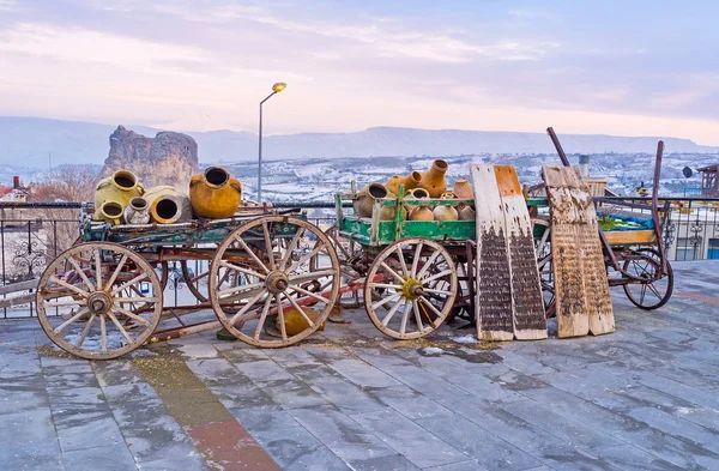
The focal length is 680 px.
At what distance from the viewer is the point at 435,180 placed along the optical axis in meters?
6.65

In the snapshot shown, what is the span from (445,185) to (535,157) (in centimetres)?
6742

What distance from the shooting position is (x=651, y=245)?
7082mm

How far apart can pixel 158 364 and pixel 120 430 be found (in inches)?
51.3

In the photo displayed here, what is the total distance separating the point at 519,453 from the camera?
366cm

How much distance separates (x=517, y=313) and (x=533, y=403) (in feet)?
5.44

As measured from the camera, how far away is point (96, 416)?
13.2 ft

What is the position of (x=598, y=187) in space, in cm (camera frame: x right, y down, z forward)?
(598, -120, 1708)

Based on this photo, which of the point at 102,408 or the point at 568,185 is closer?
the point at 102,408

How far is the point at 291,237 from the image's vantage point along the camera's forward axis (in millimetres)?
5922

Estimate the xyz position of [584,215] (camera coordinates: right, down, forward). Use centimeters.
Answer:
(217, -20, 658)

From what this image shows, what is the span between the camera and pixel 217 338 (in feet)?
19.4

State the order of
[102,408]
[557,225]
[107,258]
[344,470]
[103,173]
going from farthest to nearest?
[103,173] → [557,225] → [107,258] → [102,408] → [344,470]

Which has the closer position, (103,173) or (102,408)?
(102,408)

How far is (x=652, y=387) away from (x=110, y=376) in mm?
3841

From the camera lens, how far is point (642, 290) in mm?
7543

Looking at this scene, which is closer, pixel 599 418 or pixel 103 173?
pixel 599 418

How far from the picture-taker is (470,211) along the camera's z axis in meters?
6.25

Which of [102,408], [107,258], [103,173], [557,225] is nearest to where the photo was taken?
[102,408]

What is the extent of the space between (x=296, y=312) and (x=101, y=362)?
1643 mm

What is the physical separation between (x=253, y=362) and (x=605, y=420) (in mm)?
2562

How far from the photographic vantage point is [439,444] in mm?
3750

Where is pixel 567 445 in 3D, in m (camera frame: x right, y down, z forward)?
(1.16, 1.17, 3.80)
